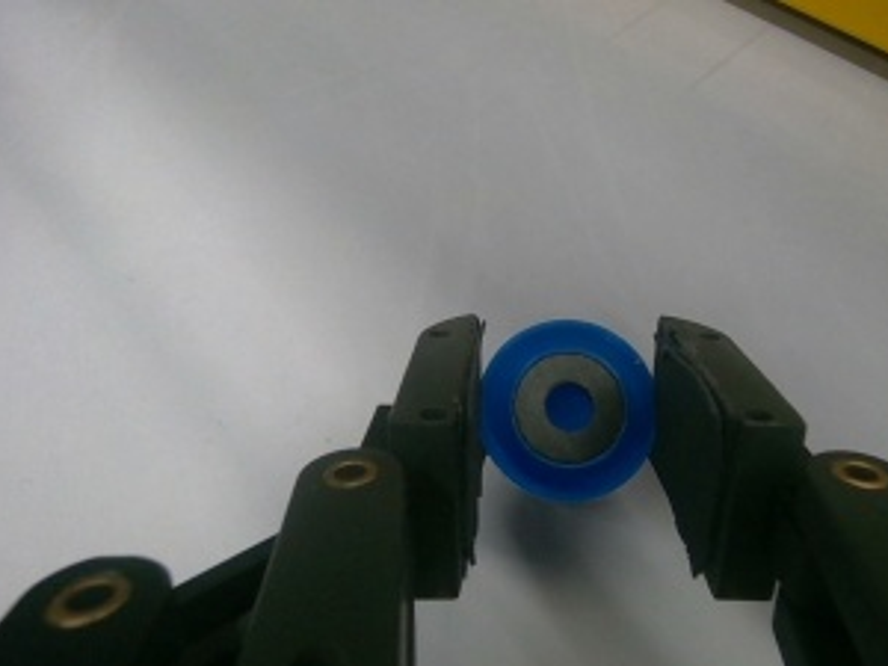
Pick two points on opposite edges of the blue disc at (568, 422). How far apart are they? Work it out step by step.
Real span ≈ 2.5 cm
Edge pixels: (568, 321), (568, 501)
Apparent span = 501 - 321 = 180 px
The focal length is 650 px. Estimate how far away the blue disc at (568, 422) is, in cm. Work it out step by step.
Distance from the camera = focal length × real span / apparent span = 650 × 2.5 / 180 = 9.0 cm
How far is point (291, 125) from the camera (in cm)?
17.3
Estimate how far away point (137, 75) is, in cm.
18.3
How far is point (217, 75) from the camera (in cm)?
18.3
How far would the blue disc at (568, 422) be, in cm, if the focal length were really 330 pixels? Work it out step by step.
Distance from the camera = focal length × real span / apparent span = 330 × 2.5 / 180 = 4.6 cm
